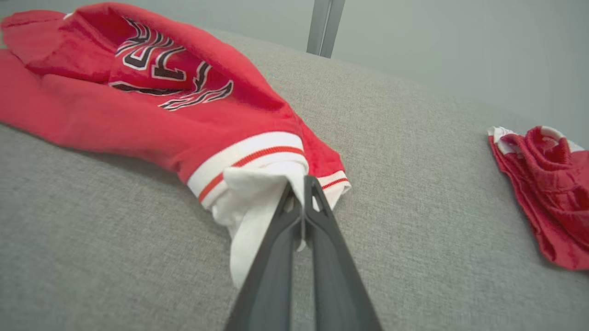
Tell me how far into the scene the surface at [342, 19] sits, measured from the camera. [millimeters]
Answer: around 543 millimeters
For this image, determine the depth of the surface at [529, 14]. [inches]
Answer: around 15.9 inches
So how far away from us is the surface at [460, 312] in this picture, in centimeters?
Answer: around 13.1 centimeters
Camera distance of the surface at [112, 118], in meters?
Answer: around 0.151 meters
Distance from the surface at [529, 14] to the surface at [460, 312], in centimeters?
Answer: around 58.7 centimeters
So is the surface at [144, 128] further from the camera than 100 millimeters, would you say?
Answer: yes
